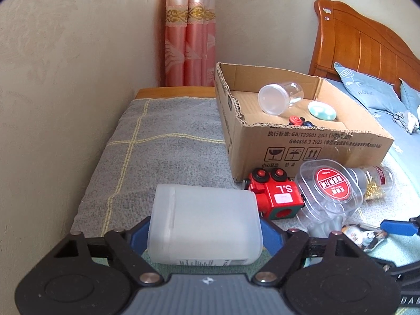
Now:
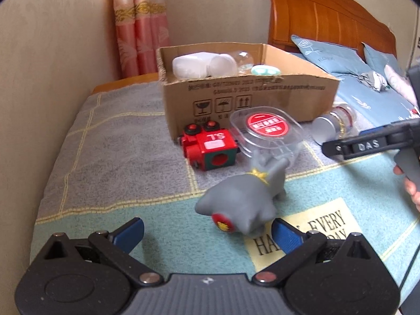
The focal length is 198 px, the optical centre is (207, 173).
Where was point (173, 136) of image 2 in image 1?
[237, 176]
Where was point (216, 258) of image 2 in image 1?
hidden
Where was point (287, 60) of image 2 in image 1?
[343, 103]
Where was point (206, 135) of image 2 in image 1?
[275, 186]
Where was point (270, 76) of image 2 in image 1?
[342, 131]
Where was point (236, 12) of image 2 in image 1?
[283, 31]
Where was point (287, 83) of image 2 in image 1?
[354, 140]
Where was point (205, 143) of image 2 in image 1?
[275, 196]
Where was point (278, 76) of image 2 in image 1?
[349, 133]
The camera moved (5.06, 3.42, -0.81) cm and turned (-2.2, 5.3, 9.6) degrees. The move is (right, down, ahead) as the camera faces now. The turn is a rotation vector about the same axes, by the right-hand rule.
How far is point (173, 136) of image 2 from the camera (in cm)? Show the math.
Match in image 1: (237, 176)
Lens distortion: small
With the camera's turn undone = (237, 176) rotated by (2.2, -5.3, -9.6) degrees = (218, 165)
Shift in x = 218 - 173 = 45 px
Pixels from centre = 218 - 207 = 11 px
Depth = (focal length * move right - pixels from centre * move ahead) / shift = (198 * 5.06 - 11 * (-0.81)) / 45 = (1001.88 - (-8.91)) / 45 = 1010.79 / 45 = 22.5 cm
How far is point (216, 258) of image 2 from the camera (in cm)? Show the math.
Match in image 1: hidden, so can't triangulate
Depth ≈ 14.2 cm
